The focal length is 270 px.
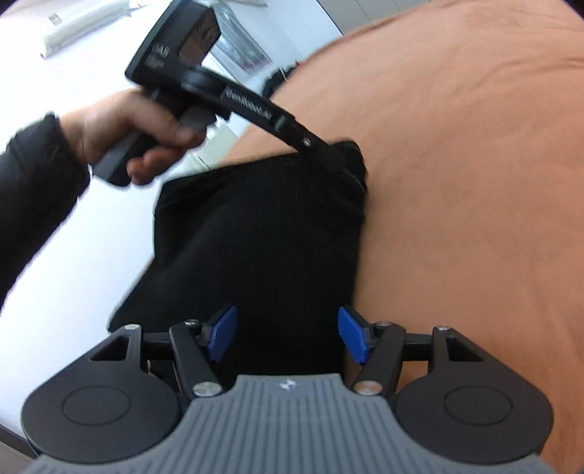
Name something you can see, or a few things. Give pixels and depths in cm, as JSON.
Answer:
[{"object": "pale floor", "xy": [91, 255], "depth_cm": 133.9}]

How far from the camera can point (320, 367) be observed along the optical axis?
5.81 inches

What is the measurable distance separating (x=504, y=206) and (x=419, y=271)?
0.296 feet

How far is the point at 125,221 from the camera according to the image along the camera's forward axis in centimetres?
151.1

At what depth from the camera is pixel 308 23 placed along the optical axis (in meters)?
3.14

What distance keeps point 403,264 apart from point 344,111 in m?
0.36

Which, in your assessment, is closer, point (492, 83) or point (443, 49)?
point (492, 83)

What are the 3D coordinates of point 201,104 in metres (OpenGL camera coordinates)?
(-0.076, 0.118, -0.194)

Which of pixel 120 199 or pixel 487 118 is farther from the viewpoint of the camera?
pixel 120 199

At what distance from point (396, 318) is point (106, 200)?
178.1 cm

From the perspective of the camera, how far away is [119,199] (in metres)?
1.47

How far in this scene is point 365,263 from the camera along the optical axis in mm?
222

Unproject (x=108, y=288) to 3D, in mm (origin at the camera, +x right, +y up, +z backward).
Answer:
(-1167, -265, -1419)

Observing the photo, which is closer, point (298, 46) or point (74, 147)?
point (74, 147)

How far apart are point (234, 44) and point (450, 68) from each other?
9.988 ft

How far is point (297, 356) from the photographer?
0.15 m

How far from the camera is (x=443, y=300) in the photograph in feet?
0.53

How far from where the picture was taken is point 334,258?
21.3cm
